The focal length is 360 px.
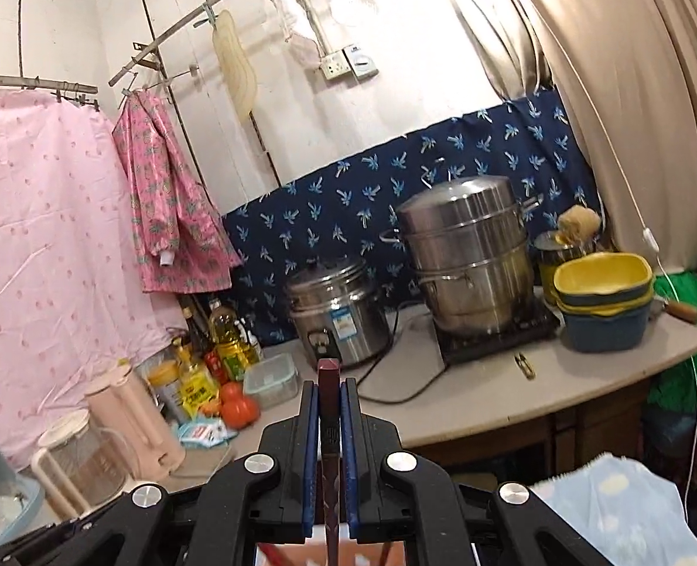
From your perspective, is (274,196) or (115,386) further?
(274,196)

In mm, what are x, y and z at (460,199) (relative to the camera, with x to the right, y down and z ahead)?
(217, -162, 669)

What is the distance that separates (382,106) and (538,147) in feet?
1.679

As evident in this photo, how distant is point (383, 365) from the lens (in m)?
0.899

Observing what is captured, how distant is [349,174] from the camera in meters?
1.062

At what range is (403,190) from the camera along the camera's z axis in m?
1.051

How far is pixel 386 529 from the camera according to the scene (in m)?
0.063

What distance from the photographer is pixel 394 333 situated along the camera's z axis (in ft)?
3.360

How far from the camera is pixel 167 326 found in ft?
3.533

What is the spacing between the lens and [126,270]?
1.019m

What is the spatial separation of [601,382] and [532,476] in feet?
1.646

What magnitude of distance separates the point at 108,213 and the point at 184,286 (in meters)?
0.369

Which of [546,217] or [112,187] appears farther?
[112,187]

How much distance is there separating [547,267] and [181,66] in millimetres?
1452

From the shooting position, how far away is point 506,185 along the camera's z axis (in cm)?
69.3

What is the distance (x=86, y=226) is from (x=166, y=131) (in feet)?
1.316

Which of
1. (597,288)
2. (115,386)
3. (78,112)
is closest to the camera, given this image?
(115,386)

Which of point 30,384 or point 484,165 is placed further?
point 484,165

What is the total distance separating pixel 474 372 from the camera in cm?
72.1

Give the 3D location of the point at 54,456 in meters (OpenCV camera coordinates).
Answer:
(-0.542, 0.313, 0.447)

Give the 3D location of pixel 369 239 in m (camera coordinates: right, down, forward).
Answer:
(0.065, -0.134, 1.119)

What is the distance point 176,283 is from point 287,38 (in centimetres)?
83.5

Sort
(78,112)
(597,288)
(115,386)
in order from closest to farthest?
(115,386) < (597,288) < (78,112)
